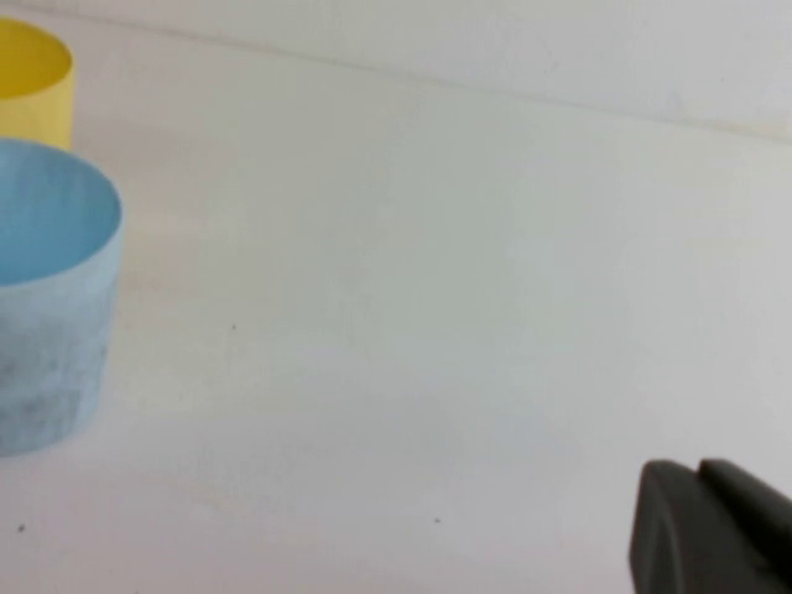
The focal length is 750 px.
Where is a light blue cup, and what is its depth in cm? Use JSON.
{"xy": [50, 297], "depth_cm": 20.7}
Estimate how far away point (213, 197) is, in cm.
40.2
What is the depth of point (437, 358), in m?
0.350
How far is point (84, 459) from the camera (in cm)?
26.6
